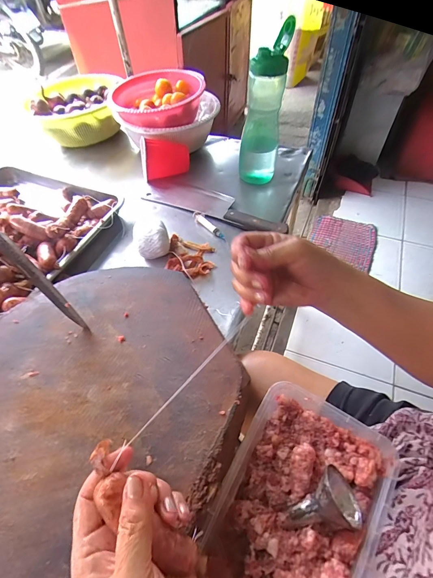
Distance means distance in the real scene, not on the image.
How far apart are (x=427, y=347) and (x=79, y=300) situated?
447 millimetres

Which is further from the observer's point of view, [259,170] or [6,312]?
[259,170]

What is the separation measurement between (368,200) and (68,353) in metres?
1.893

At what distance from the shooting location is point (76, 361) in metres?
0.376

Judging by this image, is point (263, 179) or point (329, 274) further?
point (263, 179)

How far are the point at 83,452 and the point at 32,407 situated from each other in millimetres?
85

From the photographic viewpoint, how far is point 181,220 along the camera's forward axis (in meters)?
0.665

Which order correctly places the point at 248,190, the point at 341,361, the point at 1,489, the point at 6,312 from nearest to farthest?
1. the point at 1,489
2. the point at 6,312
3. the point at 248,190
4. the point at 341,361

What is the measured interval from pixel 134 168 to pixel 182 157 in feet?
0.818

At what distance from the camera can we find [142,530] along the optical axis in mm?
190

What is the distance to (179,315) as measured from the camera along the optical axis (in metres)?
0.410

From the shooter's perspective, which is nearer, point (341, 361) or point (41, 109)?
point (41, 109)

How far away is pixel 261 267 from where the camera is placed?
0.300m

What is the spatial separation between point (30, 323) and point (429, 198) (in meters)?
2.135

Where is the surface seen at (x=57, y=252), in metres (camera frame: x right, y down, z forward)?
(-0.302, -0.069, 0.572)

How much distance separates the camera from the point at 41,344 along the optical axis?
0.395m

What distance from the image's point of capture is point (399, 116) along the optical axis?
61.80 inches

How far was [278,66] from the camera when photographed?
0.547 metres

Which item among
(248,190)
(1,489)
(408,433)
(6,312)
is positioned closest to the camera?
(1,489)

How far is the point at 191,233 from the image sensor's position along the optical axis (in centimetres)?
64.9

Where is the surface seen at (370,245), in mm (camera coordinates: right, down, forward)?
(777, -221, 1521)

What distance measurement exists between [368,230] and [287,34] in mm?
1269

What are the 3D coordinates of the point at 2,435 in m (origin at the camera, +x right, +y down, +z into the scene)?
(-0.230, 0.157, 0.324)
